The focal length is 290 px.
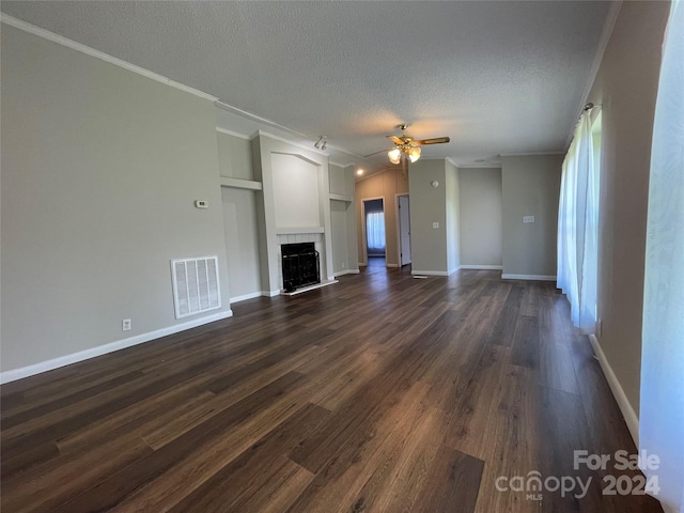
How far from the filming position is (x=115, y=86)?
2.96 metres

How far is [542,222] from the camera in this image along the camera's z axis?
6.01 metres

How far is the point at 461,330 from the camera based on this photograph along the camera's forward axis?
10.5 feet

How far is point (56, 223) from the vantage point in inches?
102

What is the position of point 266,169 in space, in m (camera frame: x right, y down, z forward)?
(-1.36, -1.57, 5.25)

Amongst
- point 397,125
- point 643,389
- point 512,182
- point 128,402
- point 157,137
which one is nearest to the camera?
point 643,389

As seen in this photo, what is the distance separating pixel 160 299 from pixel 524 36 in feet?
14.6

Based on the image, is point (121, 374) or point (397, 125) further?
point (397, 125)

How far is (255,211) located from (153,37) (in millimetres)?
3007

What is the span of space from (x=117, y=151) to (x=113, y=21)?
1.12 metres

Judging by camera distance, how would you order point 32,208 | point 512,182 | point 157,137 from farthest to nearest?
point 512,182, point 157,137, point 32,208

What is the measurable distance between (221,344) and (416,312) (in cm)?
245

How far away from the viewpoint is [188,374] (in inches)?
95.3

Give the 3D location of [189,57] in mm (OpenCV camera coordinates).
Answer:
(-1500, -1963, 2865)

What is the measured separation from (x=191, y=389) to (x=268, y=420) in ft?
2.59

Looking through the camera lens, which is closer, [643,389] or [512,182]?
[643,389]

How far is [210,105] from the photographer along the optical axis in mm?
3791

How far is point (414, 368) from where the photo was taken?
7.78 feet

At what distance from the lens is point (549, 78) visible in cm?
324

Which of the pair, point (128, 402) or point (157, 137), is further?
point (157, 137)

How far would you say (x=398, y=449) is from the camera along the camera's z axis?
4.90 ft

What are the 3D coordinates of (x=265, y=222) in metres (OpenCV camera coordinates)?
(-1.38, -0.61, 5.26)

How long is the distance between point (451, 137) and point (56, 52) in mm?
5275
